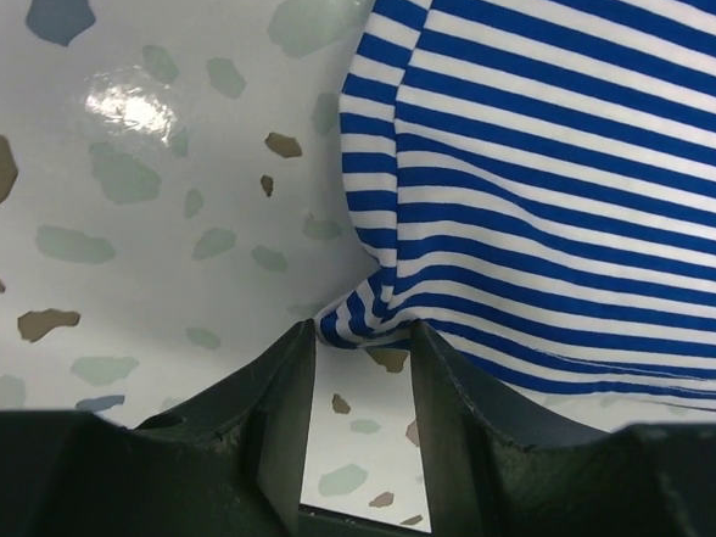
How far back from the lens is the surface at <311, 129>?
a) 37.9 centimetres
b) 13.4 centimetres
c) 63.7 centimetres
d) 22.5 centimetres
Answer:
b
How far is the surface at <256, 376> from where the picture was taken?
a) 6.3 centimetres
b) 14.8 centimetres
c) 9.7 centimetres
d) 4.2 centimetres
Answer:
c
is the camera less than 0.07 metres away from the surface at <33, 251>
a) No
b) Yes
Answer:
a
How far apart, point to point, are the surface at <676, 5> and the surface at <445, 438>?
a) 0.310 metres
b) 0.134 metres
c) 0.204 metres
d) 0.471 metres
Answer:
b
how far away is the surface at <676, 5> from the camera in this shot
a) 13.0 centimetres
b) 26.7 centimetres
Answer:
a
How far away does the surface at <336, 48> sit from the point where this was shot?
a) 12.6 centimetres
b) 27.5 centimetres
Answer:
a
